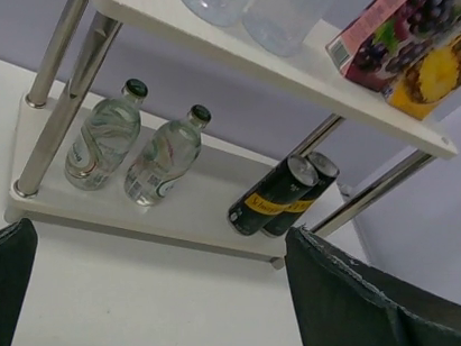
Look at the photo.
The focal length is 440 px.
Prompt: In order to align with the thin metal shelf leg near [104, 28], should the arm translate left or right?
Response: left

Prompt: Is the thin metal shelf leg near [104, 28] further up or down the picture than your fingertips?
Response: up

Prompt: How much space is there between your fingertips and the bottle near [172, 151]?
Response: 400 millimetres

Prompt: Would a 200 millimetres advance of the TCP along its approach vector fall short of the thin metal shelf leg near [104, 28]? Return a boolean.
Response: true

